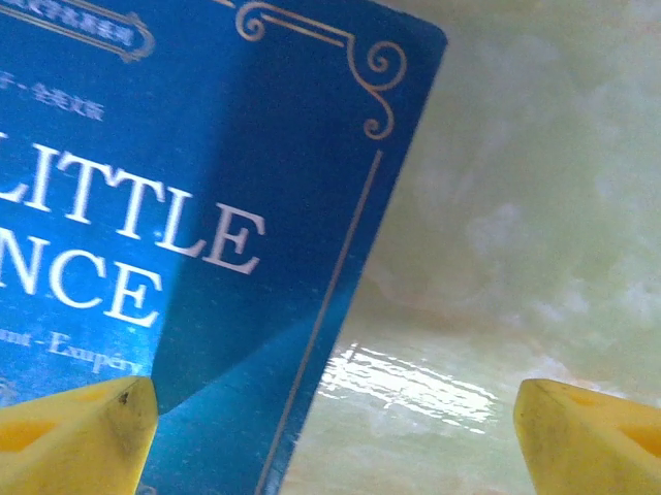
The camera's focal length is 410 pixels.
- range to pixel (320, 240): 9.5 cm
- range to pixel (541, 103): 9.5 cm
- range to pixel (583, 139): 9.8 cm
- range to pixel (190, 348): 9.8 cm
